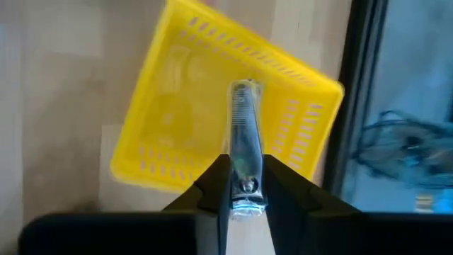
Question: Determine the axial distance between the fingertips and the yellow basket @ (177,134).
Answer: Approximately 83 mm

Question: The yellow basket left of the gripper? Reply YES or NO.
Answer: YES

